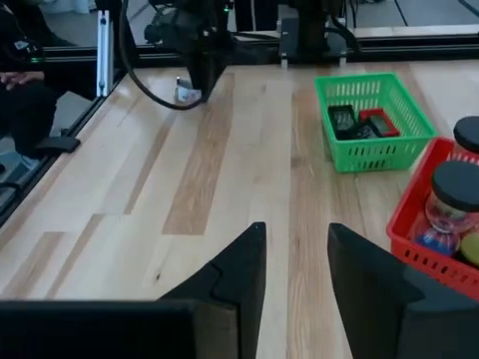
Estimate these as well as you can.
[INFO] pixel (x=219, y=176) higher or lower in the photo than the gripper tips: higher
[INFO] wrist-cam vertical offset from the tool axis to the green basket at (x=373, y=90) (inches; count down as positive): -0.6
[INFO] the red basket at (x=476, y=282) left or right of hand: right
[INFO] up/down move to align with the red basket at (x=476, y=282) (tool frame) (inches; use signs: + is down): 3.9
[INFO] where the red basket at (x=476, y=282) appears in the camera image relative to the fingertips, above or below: below
